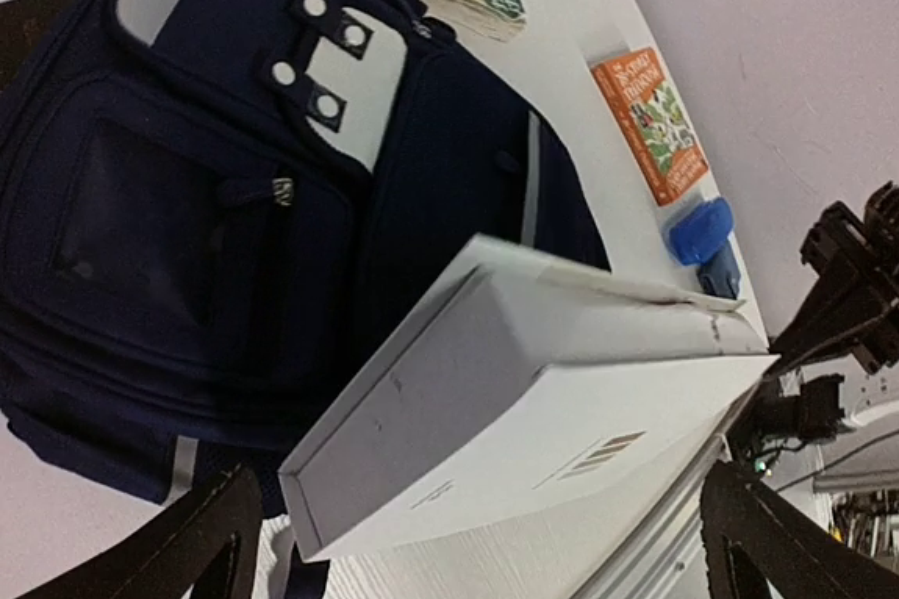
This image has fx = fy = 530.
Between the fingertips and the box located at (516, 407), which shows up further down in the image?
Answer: the fingertips
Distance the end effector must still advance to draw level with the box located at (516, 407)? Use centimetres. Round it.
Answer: 4 cm
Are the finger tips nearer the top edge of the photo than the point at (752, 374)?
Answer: no
